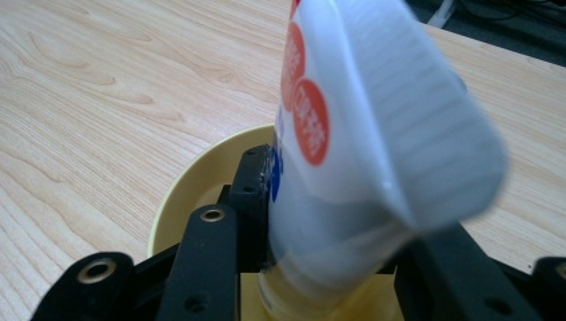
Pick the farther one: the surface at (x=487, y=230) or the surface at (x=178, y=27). the surface at (x=178, y=27)
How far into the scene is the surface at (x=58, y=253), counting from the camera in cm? 18.6 cm
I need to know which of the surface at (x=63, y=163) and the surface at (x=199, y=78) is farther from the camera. the surface at (x=199, y=78)
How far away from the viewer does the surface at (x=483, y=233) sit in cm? 18.9 cm
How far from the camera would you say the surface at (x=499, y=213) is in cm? 19.6 cm
